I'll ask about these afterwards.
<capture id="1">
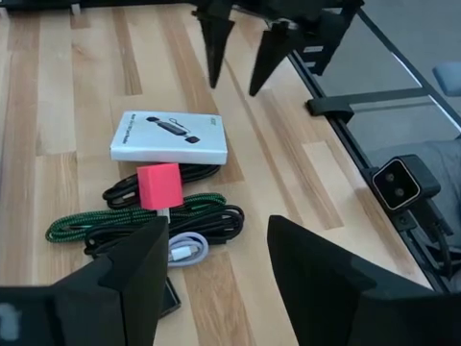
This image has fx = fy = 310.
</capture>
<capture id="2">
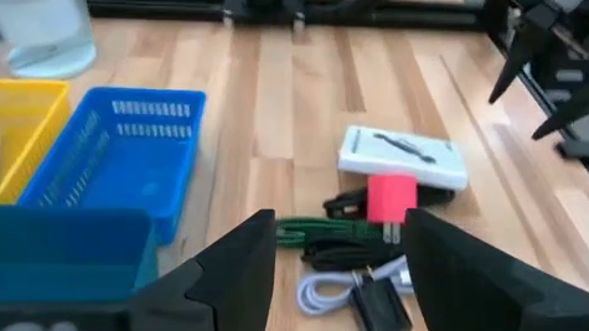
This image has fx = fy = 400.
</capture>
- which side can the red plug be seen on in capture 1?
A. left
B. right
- A
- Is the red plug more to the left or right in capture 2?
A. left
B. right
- B
